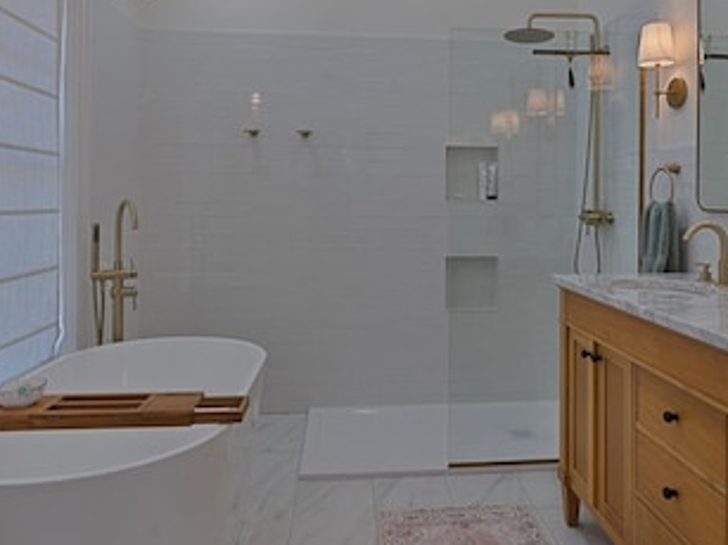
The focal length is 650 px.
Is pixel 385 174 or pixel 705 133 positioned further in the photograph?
pixel 385 174

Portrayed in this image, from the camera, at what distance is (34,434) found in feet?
6.99

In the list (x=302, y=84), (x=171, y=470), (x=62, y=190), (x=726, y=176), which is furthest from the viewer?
(x=302, y=84)

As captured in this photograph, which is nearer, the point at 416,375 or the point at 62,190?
the point at 62,190

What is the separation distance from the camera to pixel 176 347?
118 inches

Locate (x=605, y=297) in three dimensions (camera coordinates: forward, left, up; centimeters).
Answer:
(203, -76, -7)

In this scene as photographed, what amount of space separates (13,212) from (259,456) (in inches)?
63.3

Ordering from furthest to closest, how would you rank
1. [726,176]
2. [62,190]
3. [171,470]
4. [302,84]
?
[302,84]
[62,190]
[726,176]
[171,470]

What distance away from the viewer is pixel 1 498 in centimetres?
157

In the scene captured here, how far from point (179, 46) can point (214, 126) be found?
49cm

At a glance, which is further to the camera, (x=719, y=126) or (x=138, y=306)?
(x=138, y=306)

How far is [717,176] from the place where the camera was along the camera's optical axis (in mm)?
2358

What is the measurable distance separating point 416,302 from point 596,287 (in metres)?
1.72

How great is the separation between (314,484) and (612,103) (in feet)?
7.58

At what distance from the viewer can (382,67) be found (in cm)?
373

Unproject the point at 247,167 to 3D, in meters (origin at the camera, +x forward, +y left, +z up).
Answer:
(3.78, 0.66, 0.62)

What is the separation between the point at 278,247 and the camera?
12.6 ft

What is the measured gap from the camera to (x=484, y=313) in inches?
140

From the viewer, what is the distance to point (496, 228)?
353cm

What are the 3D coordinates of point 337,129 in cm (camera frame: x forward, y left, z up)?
(376, 14, 85)

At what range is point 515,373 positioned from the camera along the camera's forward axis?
3.51 metres

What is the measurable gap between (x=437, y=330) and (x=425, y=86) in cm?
144

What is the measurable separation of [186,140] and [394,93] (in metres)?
1.23
